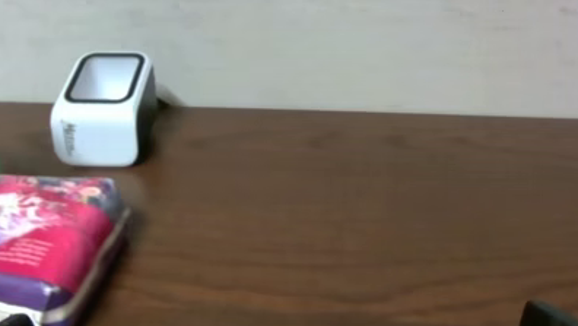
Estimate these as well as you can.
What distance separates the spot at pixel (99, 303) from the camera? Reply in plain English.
In this image, the depth of the spot at pixel (99, 303) is roughly 12.6 inches.
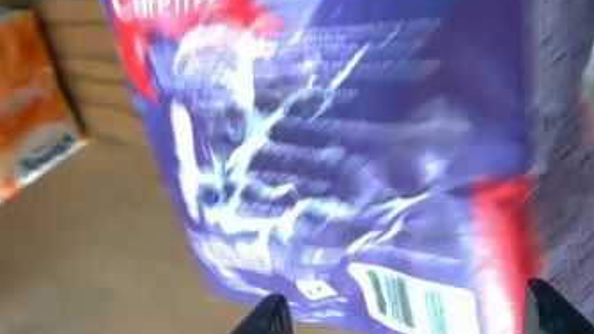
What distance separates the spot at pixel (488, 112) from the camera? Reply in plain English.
In this image, the depth of the spot at pixel (488, 112) is roughly 4.0 inches.
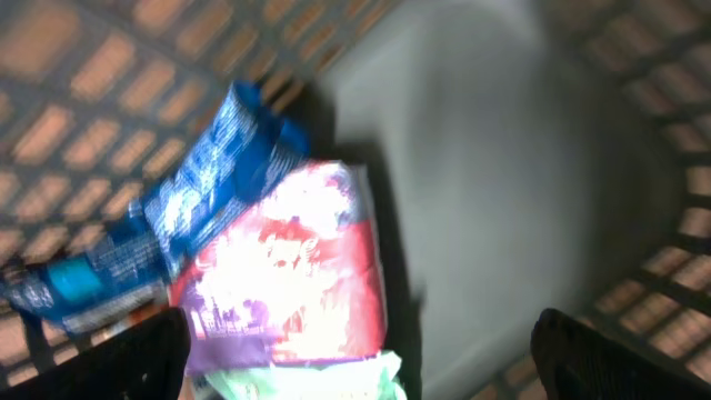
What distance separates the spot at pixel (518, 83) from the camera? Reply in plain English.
In this image, the depth of the spot at pixel (518, 83) is roughly 9.7 inches.
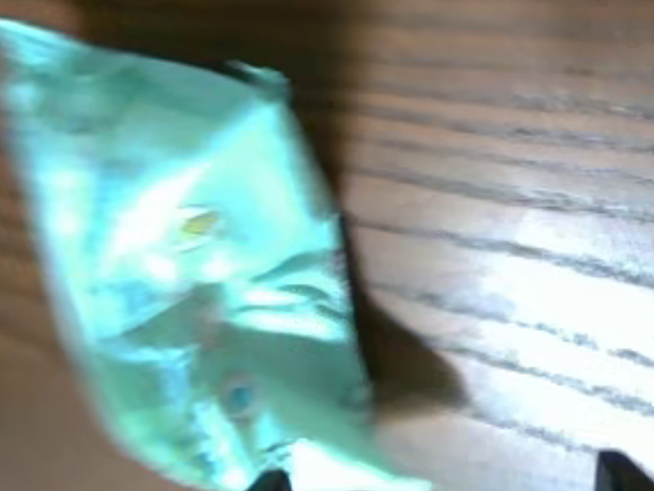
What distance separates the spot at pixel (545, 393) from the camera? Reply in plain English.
In this image, the depth of the spot at pixel (545, 393) is roughly 6.6 inches.
